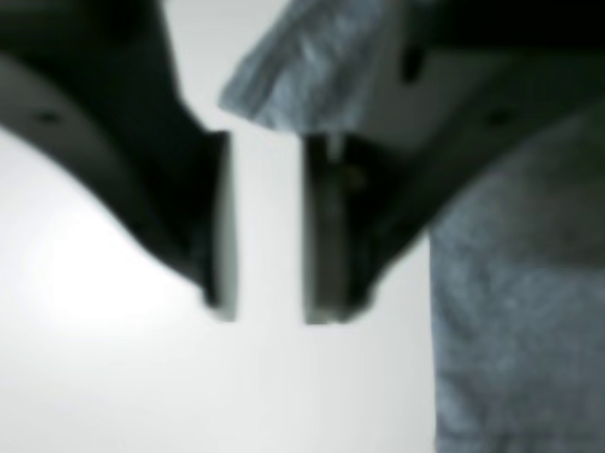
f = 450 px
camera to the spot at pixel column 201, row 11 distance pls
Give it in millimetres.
217 mm or so.

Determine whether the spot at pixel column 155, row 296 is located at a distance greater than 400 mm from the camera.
No

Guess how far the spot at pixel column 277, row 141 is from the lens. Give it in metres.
0.207 m, roughly.

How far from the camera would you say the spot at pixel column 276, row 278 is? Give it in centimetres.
The camera is 20.5 cm from the spot at pixel column 276, row 278.

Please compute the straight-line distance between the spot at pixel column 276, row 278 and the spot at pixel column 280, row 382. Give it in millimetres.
Around 47 mm, point to point.

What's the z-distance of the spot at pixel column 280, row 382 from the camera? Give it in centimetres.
About 20.3 cm.

